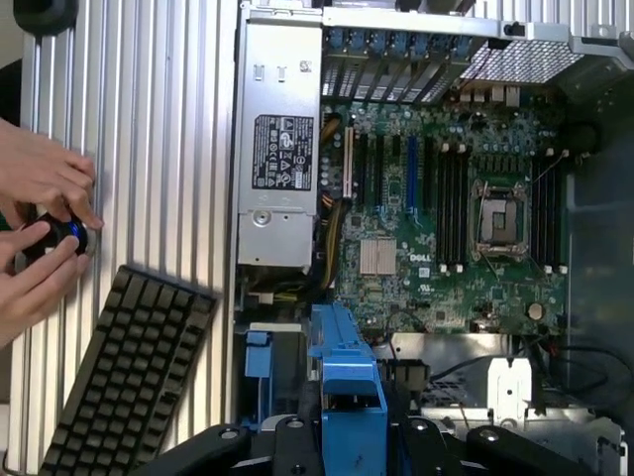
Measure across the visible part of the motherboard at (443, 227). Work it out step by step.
Physical size ≈ 28.3 cm
Edge pixels: (441, 106), (445, 331)
Size in pixels = √((445 − 441)² + (331 − 106)²) = 225 px
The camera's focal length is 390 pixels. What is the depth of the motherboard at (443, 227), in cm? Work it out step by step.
Depth = focal length × physical size / size in pixels = 390 × 28.3 / 225 = 49.1 cm
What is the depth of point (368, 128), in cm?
48.5
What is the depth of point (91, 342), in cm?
44.7
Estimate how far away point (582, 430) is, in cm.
39.4
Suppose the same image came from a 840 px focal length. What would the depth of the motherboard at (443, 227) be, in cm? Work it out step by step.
Depth = focal length × physical size / size in pixels = 840 × 28.3 / 225 = 105.7 cm
